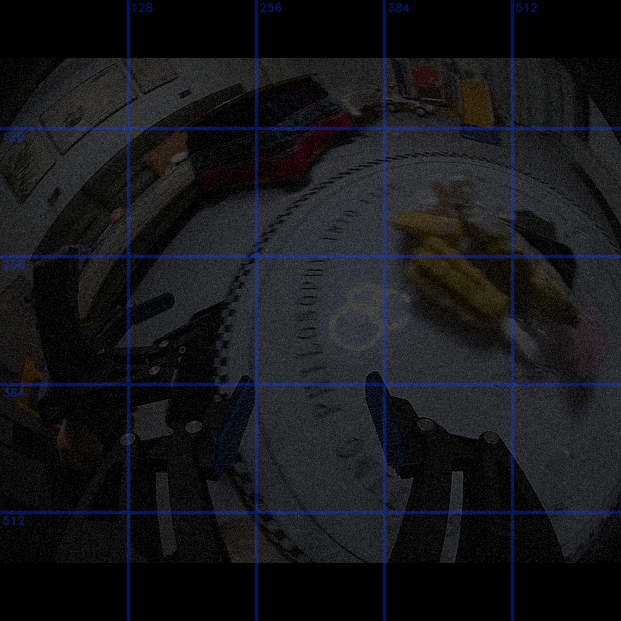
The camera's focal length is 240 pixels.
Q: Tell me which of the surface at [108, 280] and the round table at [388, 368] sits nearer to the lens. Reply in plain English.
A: In this photo, of the surface at [108, 280] and the round table at [388, 368], the one closer to the camera is the round table at [388, 368].
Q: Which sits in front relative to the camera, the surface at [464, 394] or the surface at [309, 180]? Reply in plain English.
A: Between the surface at [464, 394] and the surface at [309, 180], the one closer to the camera is the surface at [464, 394].
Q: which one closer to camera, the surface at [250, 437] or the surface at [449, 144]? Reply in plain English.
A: Of the surface at [250, 437] and the surface at [449, 144], the lower depth value goes to the surface at [250, 437].
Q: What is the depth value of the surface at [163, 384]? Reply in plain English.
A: The z-distance from the camera to the surface at [163, 384] is 11 centimetres.
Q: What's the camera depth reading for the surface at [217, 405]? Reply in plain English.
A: From the lens, the surface at [217, 405] is about 9 centimetres away.
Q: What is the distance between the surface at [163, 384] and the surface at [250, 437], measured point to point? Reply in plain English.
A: The real-world distance between the surface at [163, 384] and the surface at [250, 437] is approximately 14 centimetres.
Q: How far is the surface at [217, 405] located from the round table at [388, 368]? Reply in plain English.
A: The straight-line distance between the surface at [217, 405] and the round table at [388, 368] is 17 centimetres.
